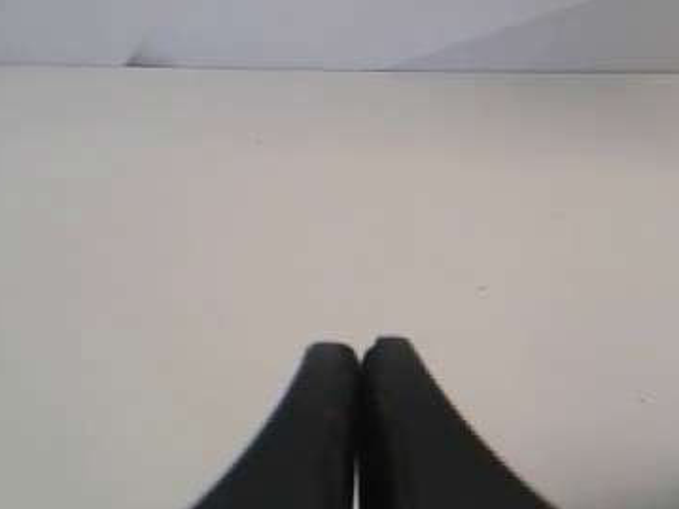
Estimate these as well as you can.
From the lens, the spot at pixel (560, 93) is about 64.0 centimetres away.
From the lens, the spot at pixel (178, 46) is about 66.3 centimetres away.
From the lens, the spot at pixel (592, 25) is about 64.4 centimetres away.
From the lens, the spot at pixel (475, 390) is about 39.3 centimetres away.
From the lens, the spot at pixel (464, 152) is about 57.0 centimetres away.
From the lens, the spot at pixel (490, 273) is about 46.4 centimetres away.
